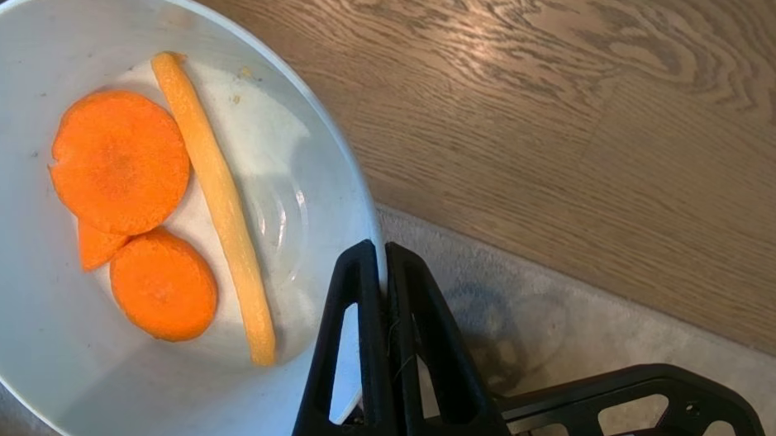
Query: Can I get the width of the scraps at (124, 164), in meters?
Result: Somewhere near 0.040 m.
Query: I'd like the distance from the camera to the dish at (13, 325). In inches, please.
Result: I'd estimate 6.0 in.
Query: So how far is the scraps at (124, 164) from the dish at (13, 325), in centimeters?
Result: Somewhere around 5.6 cm.
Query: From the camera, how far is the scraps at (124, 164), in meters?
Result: 0.155 m, roughly.
